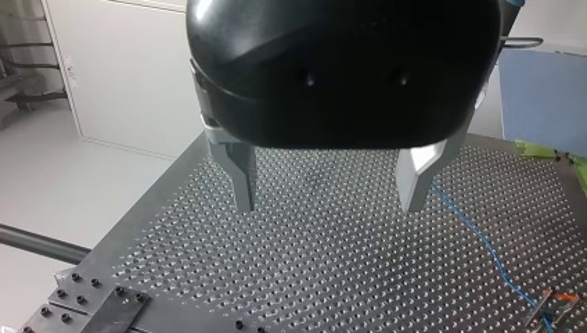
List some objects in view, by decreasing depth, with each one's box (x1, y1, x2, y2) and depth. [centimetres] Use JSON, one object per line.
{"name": "white cabinet", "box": [44, 0, 202, 157], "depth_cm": 178.8}
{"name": "blue panel", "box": [498, 50, 587, 157], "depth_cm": 116.6}
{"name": "blue cable", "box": [432, 183, 554, 333], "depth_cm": 81.6}
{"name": "black metal bracket", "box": [19, 269, 150, 333], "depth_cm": 55.7}

